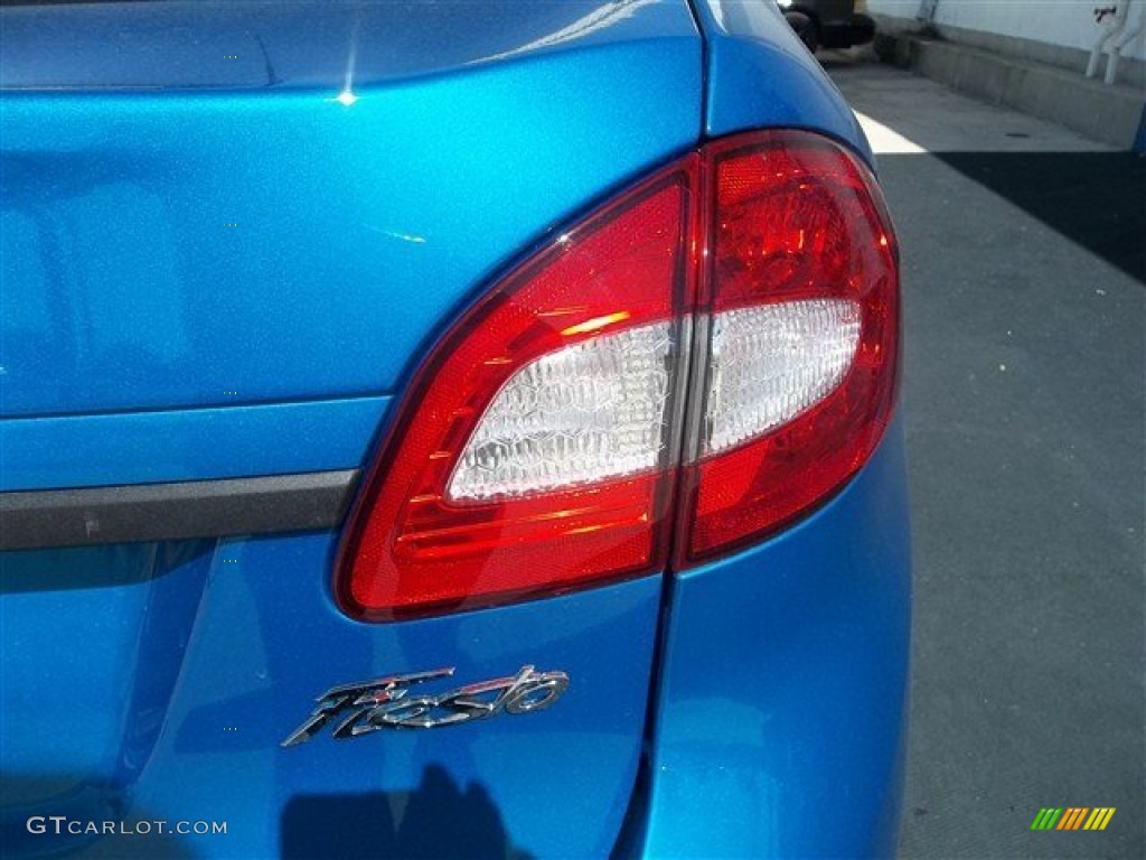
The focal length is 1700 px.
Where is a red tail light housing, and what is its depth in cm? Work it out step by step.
Position in the image: (642, 388)
Endpoints: (340, 604), (886, 213)
Span in pixels = sqrt((886 - 340)^2 + (604 - 213)^2) = 672 px
Real span: about 37.3 cm
Distance = focal length * real span / span in pixels = 1700 * 37.3 / 672 = 94.4 cm
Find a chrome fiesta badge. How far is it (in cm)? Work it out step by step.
Position in the image: (426, 708)
Endpoints: (280, 745), (569, 684)
Span in pixels = sqrt((569 - 280)^2 + (745 - 684)^2) = 295 px
Real span: about 16.8 cm
Distance = focal length * real span / span in pixels = 1700 * 16.8 / 295 = 96.8 cm
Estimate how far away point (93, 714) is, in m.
0.98
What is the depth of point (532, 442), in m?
0.94
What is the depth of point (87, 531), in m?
0.91
